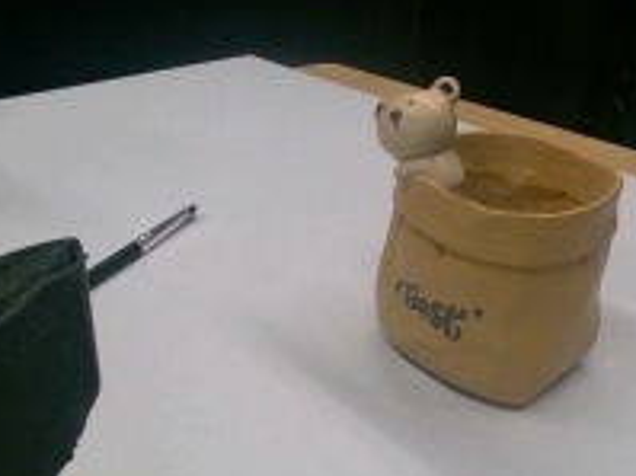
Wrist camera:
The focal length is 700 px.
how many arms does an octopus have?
Eight arms
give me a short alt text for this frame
Bear-decorated tan pot on white table
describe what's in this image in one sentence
A tan sack-shaped pot with a small bear figure on its rim stands on a white surface, with a pen-like object and a dark green item to the left.
the depth at the pot near (500,301)? Answer in a sentence.
The depth of the pot near (500,301) is 8.9 inches.
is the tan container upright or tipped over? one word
Upright
